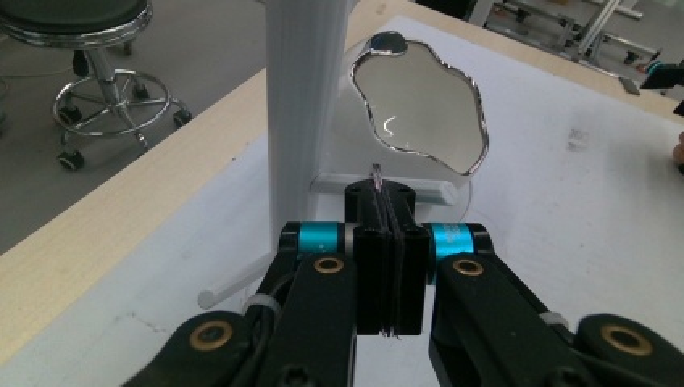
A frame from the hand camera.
Relative to the camera, is the white post near (x=302, y=113) nearer than the egg-shaped bowl near (x=423, y=105)?

yep

Relative to the camera, is the spot at (x=95, y=131) nearer than the spot at (x=223, y=202)?

nope

Relative to the camera, is the spot at (x=539, y=155) nearer than the spot at (x=84, y=166)?

yep

Relative to the camera, is the spot at (x=104, y=194) nearer than the spot at (x=102, y=128)?

yep

How far into the scene is the spot at (x=113, y=115), counting from the camera? Roughly is fine. Spell it out.

one hundred six centimetres

